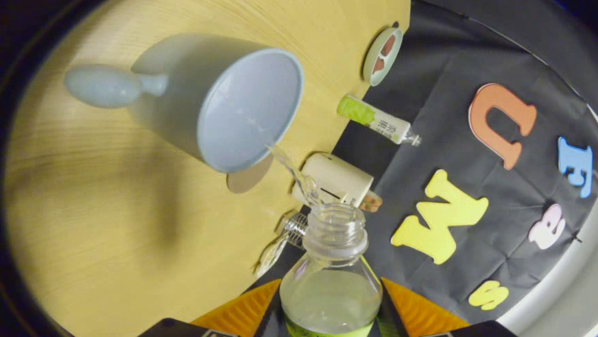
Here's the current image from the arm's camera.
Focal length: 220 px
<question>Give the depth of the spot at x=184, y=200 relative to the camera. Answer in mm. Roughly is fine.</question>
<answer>215mm</answer>
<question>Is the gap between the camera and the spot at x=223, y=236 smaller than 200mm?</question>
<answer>No</answer>
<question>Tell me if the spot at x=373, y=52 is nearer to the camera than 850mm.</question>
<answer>Yes</answer>
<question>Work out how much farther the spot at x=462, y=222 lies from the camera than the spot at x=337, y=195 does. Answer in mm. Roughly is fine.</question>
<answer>135mm</answer>
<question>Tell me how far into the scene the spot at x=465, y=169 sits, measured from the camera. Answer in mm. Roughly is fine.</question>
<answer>584mm</answer>
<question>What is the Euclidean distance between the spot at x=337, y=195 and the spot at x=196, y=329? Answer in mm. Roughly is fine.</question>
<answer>426mm</answer>
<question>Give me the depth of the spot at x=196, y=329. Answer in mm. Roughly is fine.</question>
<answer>63mm</answer>
